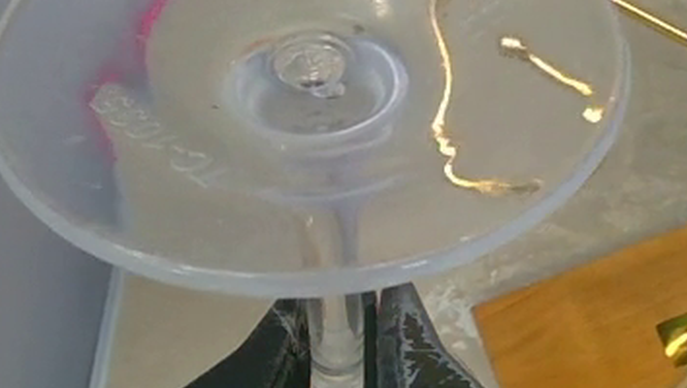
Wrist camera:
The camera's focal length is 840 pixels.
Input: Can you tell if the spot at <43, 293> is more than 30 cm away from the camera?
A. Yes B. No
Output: A
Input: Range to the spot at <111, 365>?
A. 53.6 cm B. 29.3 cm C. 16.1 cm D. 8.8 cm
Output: A
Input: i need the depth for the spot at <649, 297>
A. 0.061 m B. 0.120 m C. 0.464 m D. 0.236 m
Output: C
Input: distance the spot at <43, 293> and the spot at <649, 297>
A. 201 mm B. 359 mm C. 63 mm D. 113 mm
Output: B
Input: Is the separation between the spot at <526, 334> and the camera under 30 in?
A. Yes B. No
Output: A
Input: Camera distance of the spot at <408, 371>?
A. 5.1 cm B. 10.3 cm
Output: B
